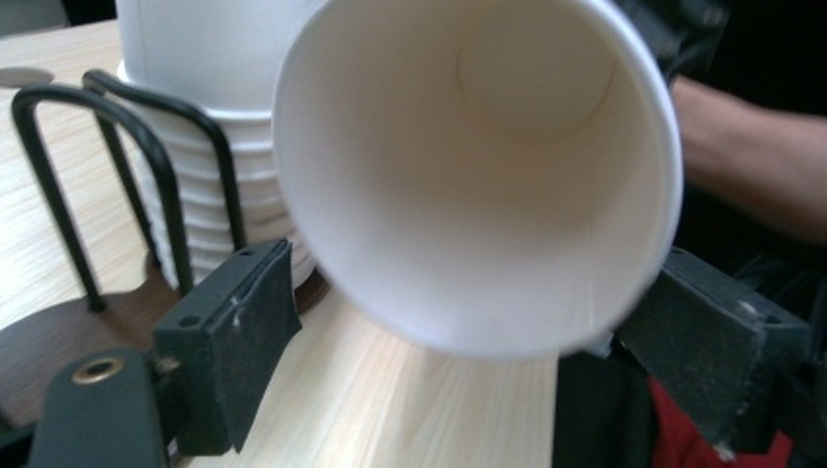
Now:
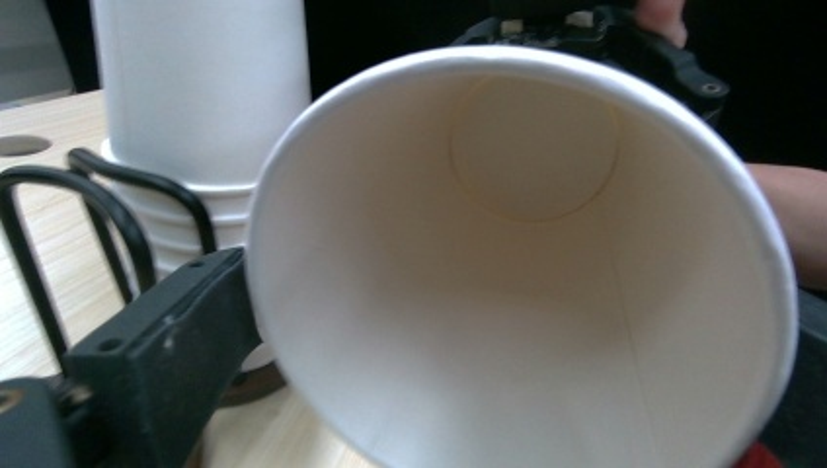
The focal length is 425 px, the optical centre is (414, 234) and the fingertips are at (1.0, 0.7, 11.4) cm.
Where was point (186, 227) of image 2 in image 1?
[206, 155]
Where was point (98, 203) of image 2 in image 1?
[119, 123]
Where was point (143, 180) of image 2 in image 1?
[162, 103]
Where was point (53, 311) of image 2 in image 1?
[78, 238]
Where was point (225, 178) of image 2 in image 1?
[243, 103]
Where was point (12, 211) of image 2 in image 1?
[35, 135]
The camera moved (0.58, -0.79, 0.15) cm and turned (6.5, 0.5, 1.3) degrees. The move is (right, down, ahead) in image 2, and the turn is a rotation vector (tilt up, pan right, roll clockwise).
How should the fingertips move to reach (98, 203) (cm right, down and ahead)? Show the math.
In image 1: (119, 123)
Lens distortion: small
Corrected for the turn = (119, 123) rotated by (-6.5, -0.5, -1.3) degrees = (118, 179)
Shift in y = 179 − 203 = -24 px
Pixels from centre = 179 − 234 = -55 px
Depth = (focal length × move down − pixels from centre × move ahead) ÷ shift = (425 × (-0.79) − (-55) × 0.15) ÷ (-24) = (-335.75 − (-8.25)) ÷ (-24) = -327.5 ÷ (-24) = 13.6 cm
Right of the camera = (x − centre x) × depth ÷ focal length = (98 − 414) × 13.6 ÷ 425 = -10.1 cm
Down from the camera = (y − centre y) × depth ÷ focal length = (203 − 234) × 13.6 ÷ 425 = -1.0 cm
Offset = (right, down, depth) − fingertips = (-10.1, -1.0, 13.6) − (1.0, 0.7, 11.4) = (-11.1, -1.7, 2.2) cm
Would the fingertips close on that exact spot? no
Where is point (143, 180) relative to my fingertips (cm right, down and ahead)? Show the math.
In image 1: (162, 103)
Lens distortion: small
Corrected for the turn = (162, 103) rotated by (-6.5, -0.5, -1.3) degrees = (162, 159)
Shift in y = 159 − 180 = -21 px
Pixels from centre = 159 − 234 = -75 px
Depth = (focal length × move down − pixels from centre × move ahead) ÷ shift = (425 × (-0.79) − (-75) × 0.15) ÷ (-21) = (-335.75 − (-11.25)) ÷ (-21) = -324.5 ÷ (-21) = 15.5 cm
Right of the camera = (x − centre x) × depth ÷ focal length = (143 − 414) × 15.5 ÷ 425 = -9.9 cm
Down from the camera = (y − centre y) × depth ÷ focal length = (180 − 234) × 15.5 ÷ 425 = -2.0 cm
Offset = (right, down, depth) − fingertips = (-9.9, -2.0, 15.5) − (1.0, 0.7, 11.4) = (-10.9, -2.7, 4.1) cm
Would the fingertips close on that exact spot? no
